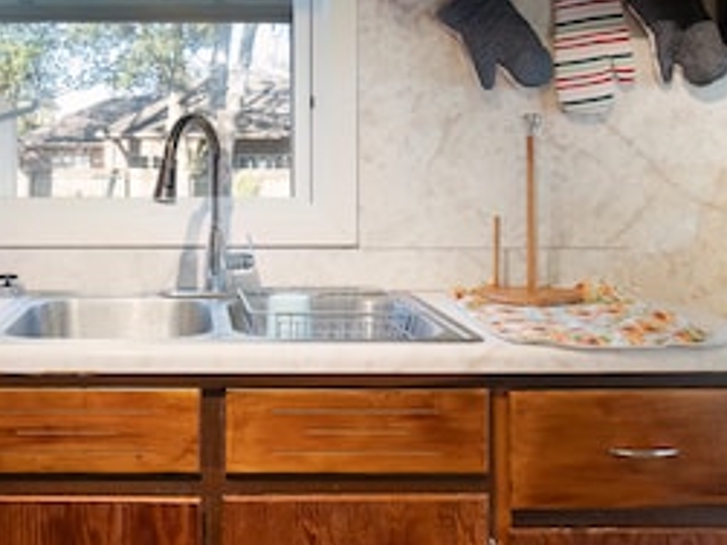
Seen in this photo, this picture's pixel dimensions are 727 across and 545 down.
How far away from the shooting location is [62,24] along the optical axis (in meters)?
2.13

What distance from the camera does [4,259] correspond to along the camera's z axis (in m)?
2.09

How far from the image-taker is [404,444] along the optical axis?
1588 mm

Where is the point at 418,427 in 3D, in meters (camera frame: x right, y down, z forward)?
(0.08, 0.24, 1.59)

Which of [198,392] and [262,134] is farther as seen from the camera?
[262,134]

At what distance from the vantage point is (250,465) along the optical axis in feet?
5.09

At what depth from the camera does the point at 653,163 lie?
233cm

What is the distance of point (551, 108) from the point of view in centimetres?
228

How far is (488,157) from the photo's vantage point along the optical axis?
2255 mm

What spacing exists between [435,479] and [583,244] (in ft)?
2.93

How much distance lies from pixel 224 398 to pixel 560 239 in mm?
1033

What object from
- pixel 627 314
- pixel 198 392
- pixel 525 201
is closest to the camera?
pixel 198 392

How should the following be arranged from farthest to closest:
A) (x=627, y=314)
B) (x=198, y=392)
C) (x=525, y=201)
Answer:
(x=525, y=201), (x=627, y=314), (x=198, y=392)

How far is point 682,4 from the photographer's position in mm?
2266

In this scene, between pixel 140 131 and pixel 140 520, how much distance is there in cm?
98

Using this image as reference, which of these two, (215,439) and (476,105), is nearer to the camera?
(215,439)

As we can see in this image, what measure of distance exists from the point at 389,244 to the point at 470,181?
229 millimetres

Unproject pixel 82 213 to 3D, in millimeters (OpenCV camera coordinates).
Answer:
(-629, -132, 2125)

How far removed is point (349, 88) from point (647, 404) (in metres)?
0.93

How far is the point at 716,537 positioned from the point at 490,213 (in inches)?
33.1

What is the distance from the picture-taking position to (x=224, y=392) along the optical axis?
1.55 metres

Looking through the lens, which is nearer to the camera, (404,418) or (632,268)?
(404,418)

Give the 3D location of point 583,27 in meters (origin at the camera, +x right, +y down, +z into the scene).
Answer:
(0.47, -0.54, 2.22)
